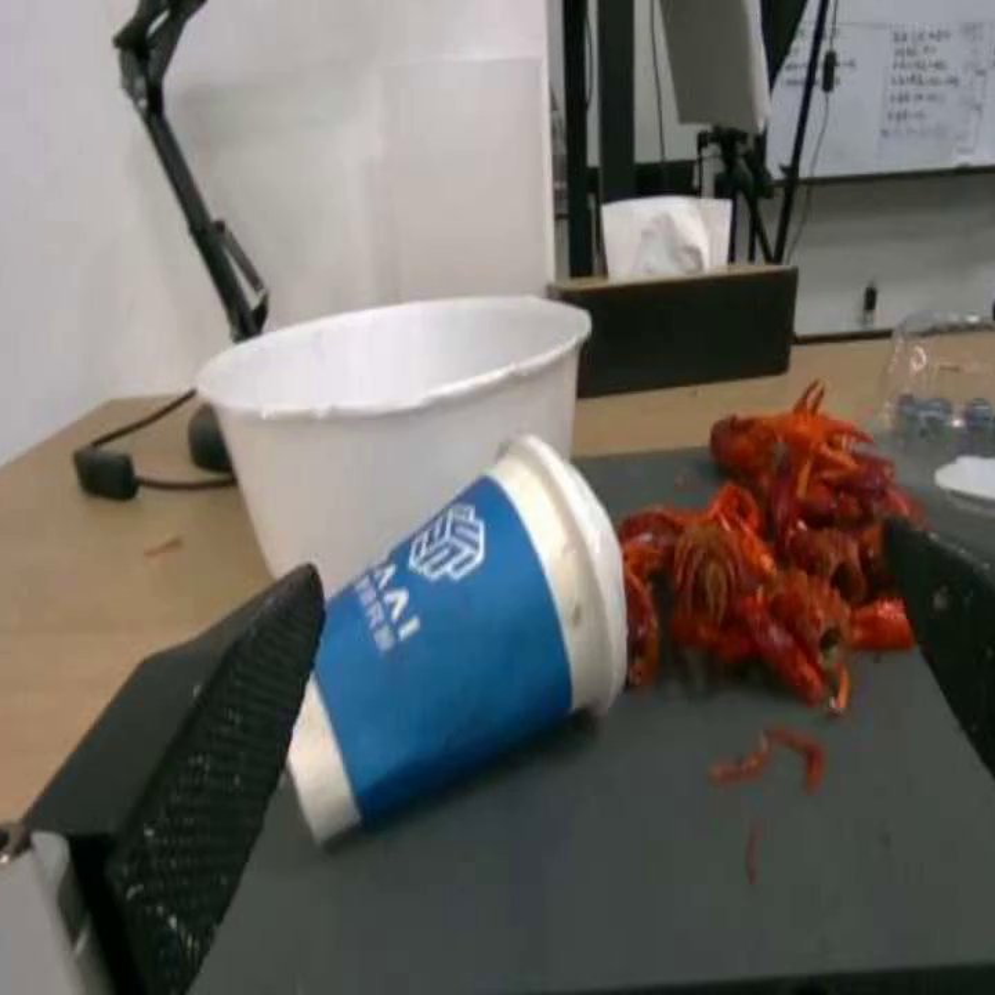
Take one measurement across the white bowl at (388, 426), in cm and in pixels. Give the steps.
True size ~ 18.4 cm
Endpoints: (240, 486), (576, 352)
Size in the image = sqrt((576 - 240)**2 + (486 - 352)**2) = 362 px
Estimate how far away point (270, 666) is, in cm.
10.0
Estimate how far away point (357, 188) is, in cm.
67.8
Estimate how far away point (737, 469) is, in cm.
45.0
